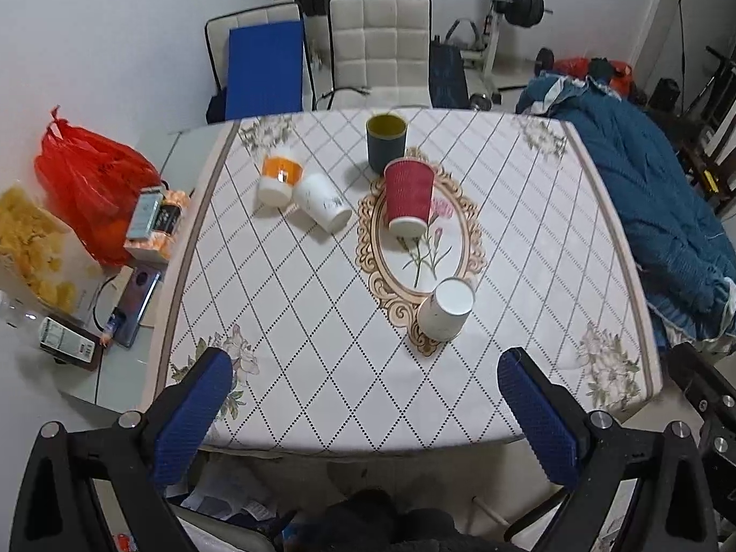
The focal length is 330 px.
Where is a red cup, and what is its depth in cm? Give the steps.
Position in the image: (409, 178)
Endpoints: (402, 237), (411, 158)
Apparent size = sqrt((411 - 402)**2 + (237 - 158)**2) = 80 px
Physical size ~ 13.4 cm
Depth = focal length * physical size / apparent size = 330 * 13.4 / 80 = 55.3 cm
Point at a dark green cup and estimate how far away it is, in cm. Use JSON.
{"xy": [386, 130], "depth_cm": 57.7}
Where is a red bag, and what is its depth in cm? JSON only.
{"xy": [93, 178], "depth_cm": 47.3}
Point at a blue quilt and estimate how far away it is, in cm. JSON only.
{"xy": [618, 149], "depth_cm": 122.6}
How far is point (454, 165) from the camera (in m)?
0.64
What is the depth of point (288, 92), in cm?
110.5
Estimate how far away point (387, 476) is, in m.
0.94
